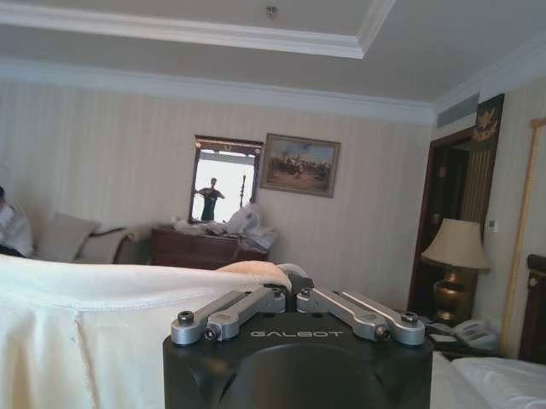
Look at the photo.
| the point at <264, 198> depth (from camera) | 369.6 centimeters |
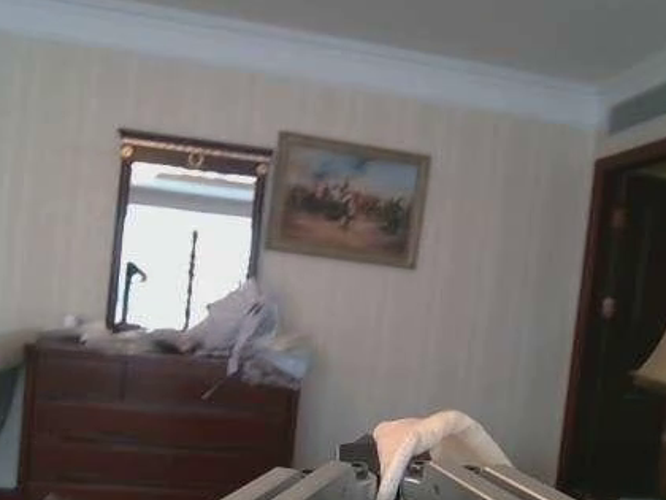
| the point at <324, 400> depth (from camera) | 325.5 centimeters |
